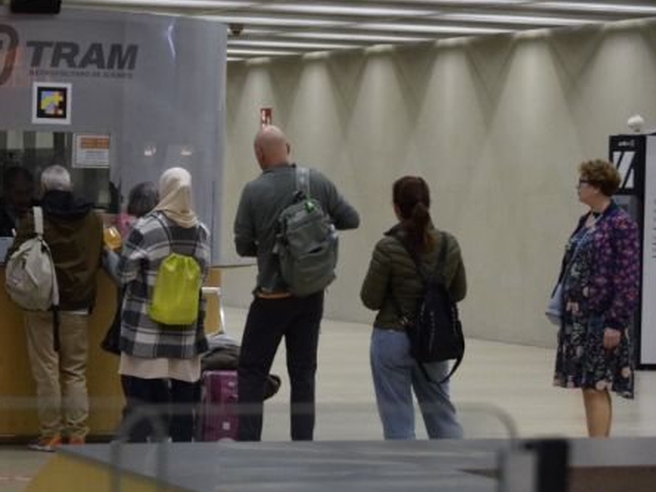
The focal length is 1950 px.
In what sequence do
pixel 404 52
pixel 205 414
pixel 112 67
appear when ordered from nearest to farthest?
pixel 205 414 → pixel 112 67 → pixel 404 52

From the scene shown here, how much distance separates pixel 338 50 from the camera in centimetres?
2435

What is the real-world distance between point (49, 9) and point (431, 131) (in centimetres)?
1174

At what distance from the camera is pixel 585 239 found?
897 cm

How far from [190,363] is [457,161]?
512 inches

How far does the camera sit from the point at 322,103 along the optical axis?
980 inches

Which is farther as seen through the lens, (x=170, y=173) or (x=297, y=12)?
(x=297, y=12)

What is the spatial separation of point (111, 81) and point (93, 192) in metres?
0.66

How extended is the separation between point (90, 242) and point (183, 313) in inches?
60.3

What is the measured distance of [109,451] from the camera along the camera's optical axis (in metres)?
3.84

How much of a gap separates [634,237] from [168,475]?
5.55 m

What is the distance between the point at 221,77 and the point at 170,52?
0.45 m

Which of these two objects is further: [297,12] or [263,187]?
[297,12]

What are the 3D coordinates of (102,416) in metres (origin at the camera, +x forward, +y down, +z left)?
(3.55, 0.31, 0.41)

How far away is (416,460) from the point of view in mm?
3546

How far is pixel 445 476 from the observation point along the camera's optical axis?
11.1ft

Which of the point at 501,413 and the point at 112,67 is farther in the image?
the point at 112,67

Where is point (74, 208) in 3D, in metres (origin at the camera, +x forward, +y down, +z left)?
(10.39, -0.20, 1.35)

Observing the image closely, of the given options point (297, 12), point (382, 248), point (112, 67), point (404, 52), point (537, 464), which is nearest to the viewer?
point (537, 464)

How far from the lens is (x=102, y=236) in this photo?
10.5 metres

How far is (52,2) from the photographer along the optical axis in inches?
433

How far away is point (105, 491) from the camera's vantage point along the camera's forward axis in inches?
156

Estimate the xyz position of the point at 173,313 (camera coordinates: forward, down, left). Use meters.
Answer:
(8.99, 0.31, 0.71)
